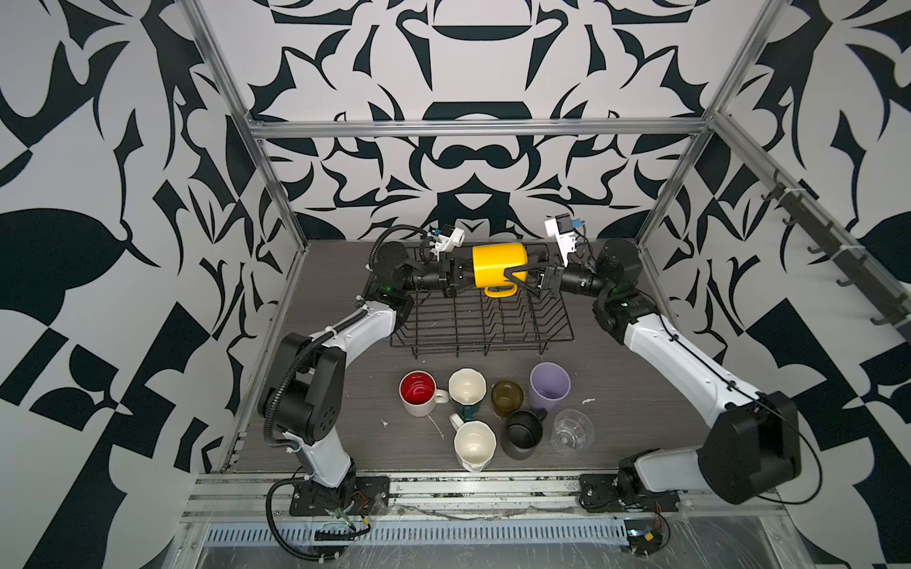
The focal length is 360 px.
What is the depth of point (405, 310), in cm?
69.3
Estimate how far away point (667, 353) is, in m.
0.520
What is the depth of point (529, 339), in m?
0.955
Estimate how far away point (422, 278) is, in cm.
71.1
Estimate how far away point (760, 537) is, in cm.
71.8
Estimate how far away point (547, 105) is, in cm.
92.9
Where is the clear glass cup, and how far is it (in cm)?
(573, 431), 83.2 cm
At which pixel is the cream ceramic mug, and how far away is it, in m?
(475, 442), 0.811 m
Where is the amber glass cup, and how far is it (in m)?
(507, 398), 0.876 m
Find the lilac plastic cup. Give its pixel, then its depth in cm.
(549, 380), 81.4 cm
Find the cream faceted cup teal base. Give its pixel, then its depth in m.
(468, 389), 0.878 m
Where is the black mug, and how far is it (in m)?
(520, 437), 0.829 m
